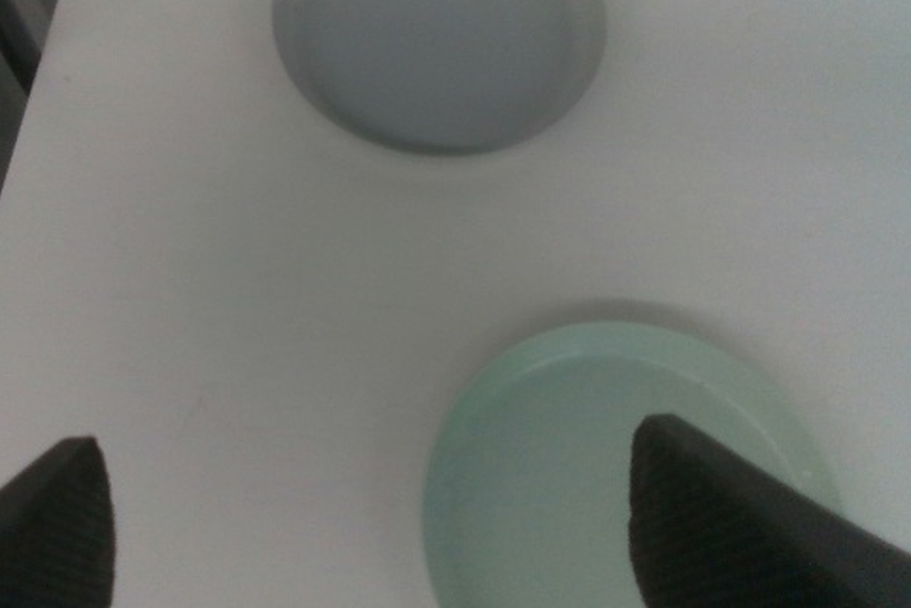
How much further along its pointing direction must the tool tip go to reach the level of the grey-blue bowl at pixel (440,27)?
about 42.2 cm
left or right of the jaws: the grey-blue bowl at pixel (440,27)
right
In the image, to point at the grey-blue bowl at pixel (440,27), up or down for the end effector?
up
